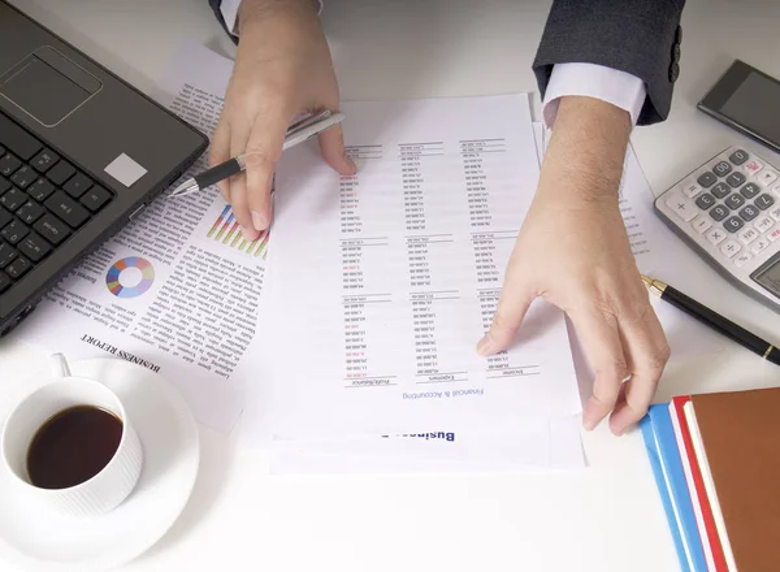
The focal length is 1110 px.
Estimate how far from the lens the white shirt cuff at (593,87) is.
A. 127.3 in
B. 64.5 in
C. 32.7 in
C. 32.7 in
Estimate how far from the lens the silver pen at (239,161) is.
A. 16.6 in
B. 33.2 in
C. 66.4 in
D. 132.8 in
B. 33.2 in
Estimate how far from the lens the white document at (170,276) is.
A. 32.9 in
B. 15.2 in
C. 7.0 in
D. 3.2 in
A. 32.9 in
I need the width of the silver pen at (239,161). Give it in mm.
10 mm
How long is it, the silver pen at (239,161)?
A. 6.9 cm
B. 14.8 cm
B. 14.8 cm
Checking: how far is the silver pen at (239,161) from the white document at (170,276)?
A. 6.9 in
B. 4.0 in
B. 4.0 in
